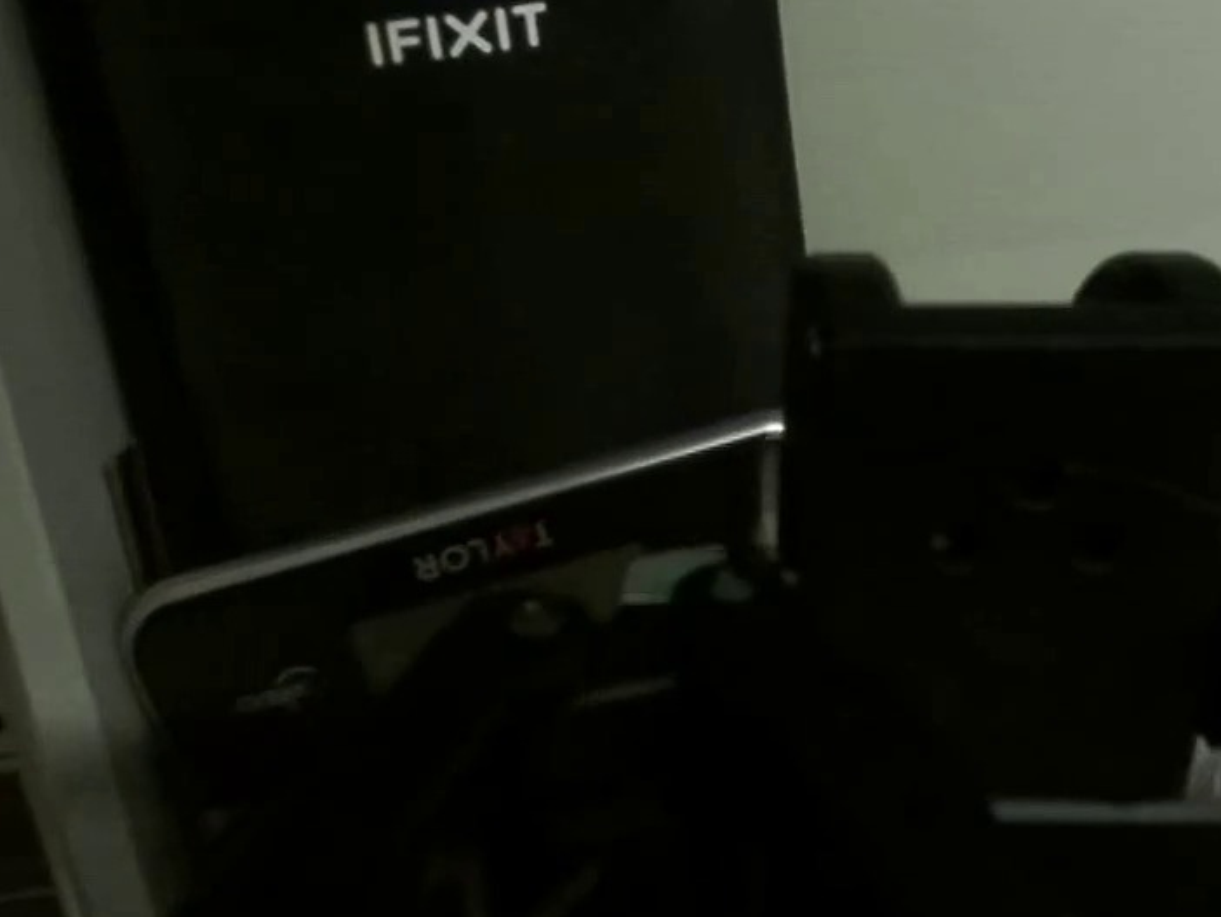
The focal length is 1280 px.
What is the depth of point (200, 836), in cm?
26.7
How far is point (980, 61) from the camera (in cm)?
28.6
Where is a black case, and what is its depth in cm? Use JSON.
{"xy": [440, 260], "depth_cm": 25.6}
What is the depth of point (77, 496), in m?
0.251
